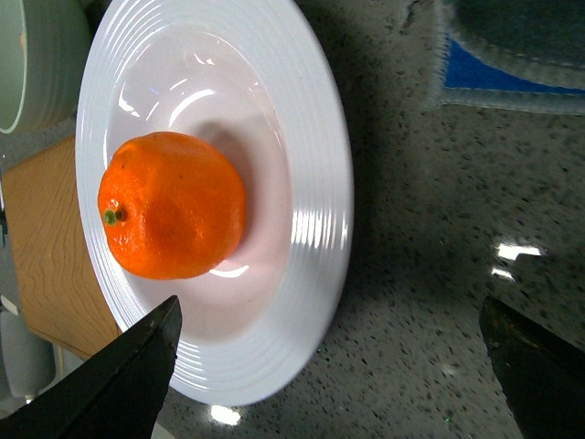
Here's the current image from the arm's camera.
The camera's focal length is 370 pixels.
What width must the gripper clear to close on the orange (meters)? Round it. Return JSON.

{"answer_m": 0.07}

